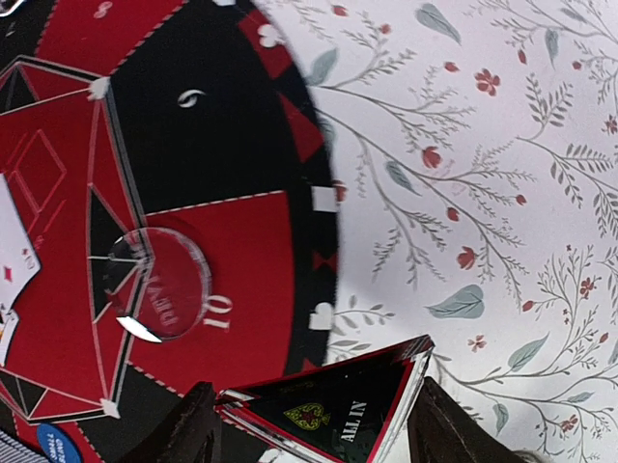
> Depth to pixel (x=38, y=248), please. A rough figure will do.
~163 mm
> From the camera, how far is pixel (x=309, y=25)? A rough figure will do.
~156 mm
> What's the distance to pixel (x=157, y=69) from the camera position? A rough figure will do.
~157 mm
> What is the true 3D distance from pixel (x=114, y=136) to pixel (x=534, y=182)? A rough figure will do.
~239 mm
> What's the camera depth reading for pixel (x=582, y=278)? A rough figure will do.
~156 mm
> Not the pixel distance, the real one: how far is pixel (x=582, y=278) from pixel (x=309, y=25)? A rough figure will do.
~222 mm
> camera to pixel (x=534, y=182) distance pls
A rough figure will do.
~155 mm
